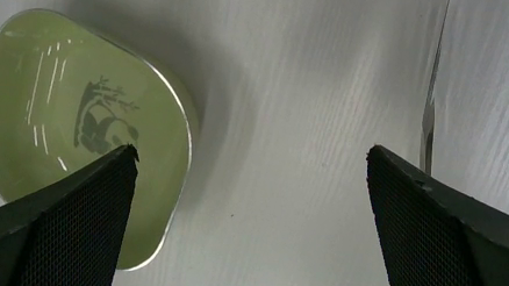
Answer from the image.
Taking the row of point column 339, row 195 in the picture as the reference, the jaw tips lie above it.
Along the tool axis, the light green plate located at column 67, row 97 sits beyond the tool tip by 0.11 meters.
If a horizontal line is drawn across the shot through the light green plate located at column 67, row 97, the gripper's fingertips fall below it.
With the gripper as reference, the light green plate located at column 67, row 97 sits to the left.
